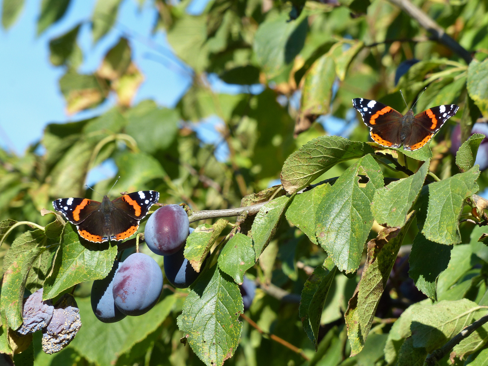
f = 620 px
Q1. real length of the green leaf at 372,284? Reply in plain English.
A1. The real-world length of the green leaf at 372,284 comes to approximately 8.0 cm.

Q2. Measure the straight-line distance from the green leaf at 372,284 to the blue-grey plum at 137,284. Reply in plain English.
A2. The actual distance between the green leaf at 372,284 and the blue-grey plum at 137,284 is close to 13.5 cm.

Q3. Depth reading at the blue-grey plum at 137,284? Reply in plain English.
A3. From the viewpoint of this photo, the blue-grey plum at 137,284 is 36.1 cm away.

Q4. Give me the width of the blue-grey plum at 137,284, please. Reply in plain English.
A4. The real-world width of the blue-grey plum at 137,284 is close to 2.9 cm.

